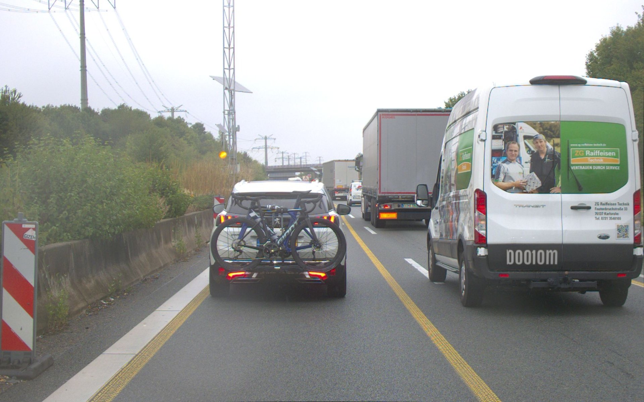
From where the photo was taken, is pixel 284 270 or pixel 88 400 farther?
pixel 284 270

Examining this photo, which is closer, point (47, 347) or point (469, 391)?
point (469, 391)

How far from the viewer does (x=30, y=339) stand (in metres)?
9.04

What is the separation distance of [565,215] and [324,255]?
3.11m

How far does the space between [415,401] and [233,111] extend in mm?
48519

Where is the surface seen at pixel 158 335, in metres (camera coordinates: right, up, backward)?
(-1.61, -1.38, -11.51)

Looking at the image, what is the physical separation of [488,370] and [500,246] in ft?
11.6

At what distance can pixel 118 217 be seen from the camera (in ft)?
50.2

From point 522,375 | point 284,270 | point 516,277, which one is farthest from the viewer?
point 284,270

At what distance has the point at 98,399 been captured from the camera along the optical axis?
320 inches

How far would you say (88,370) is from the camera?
9447 mm

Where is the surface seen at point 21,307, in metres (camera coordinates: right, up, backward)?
(-2.35, -0.86, -9.04)

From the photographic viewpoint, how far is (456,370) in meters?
9.44

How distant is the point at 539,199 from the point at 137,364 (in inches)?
208

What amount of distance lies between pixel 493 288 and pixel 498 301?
0.69ft

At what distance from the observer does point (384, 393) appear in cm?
840

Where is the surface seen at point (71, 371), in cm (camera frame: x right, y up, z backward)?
(-202, -141, -932)

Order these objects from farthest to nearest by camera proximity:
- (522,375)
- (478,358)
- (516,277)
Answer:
(516,277), (478,358), (522,375)

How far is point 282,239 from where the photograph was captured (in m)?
14.1

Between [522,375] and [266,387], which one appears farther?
[522,375]

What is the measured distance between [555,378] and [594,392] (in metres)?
0.65

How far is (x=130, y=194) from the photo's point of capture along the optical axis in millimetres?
15735

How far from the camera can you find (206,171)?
120 ft
